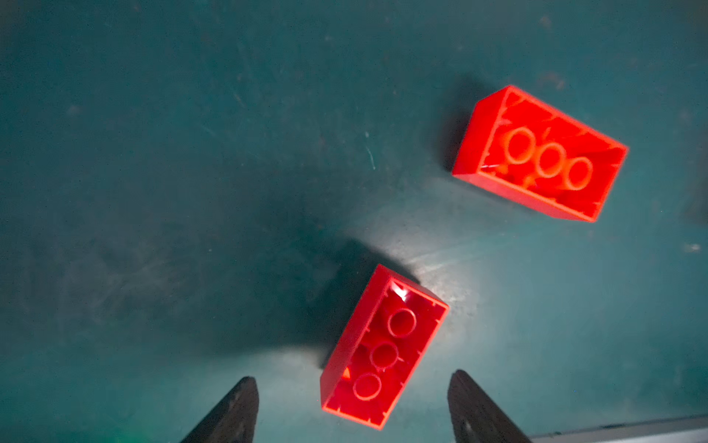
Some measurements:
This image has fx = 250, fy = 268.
Tell me the along-axis distance from the gripper's tips to the red lego at column 539, row 159.
=> 4.8 cm
Quick one: is the red lego at column 539, row 159 leftward of the tool tip?
=> nope
What's the tool-frame vertical offset between the gripper's line and the red lego at column 539, row 159?
=> up 6.8 cm
